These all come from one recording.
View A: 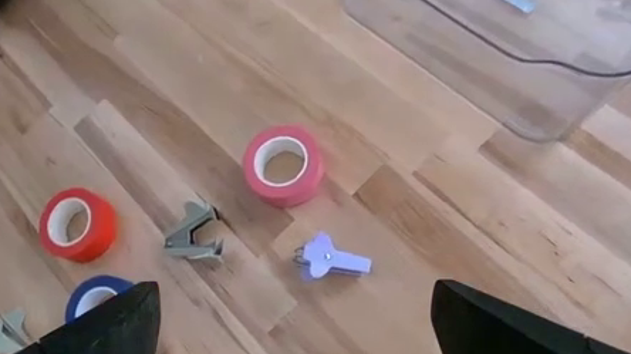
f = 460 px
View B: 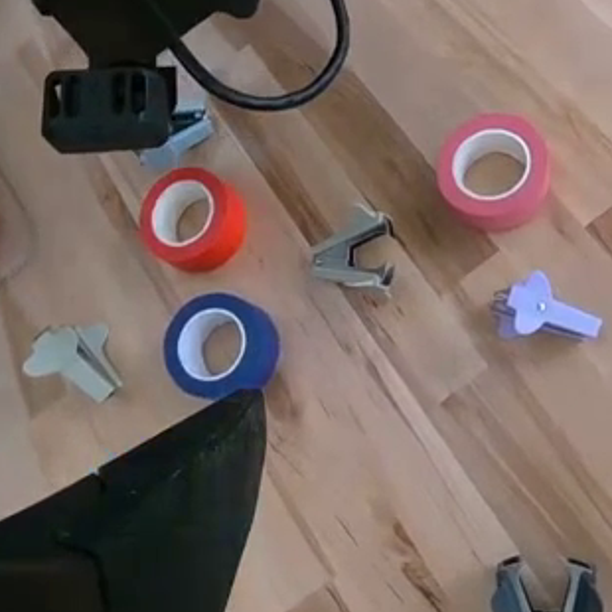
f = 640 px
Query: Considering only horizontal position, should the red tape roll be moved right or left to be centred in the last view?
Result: right
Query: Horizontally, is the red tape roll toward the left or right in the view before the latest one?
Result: left
